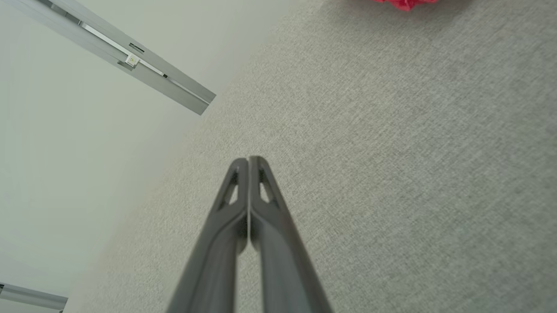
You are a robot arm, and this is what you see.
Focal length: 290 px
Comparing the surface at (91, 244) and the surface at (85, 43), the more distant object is the surface at (91, 244).
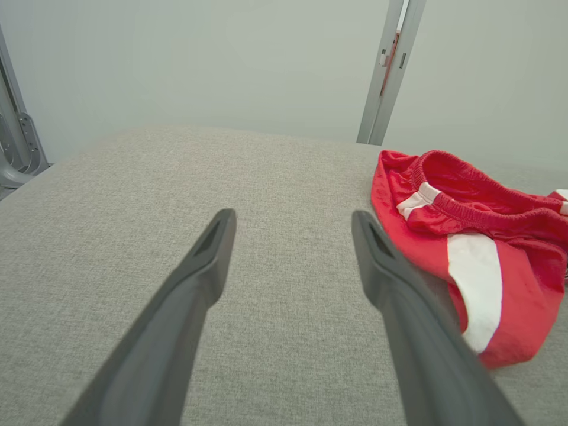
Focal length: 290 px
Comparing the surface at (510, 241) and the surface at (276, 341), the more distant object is the surface at (510, 241).
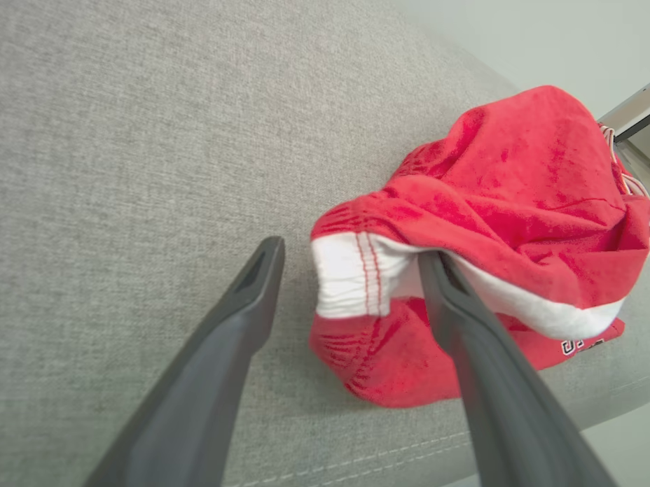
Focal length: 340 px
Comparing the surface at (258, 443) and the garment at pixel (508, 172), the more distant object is the garment at pixel (508, 172).
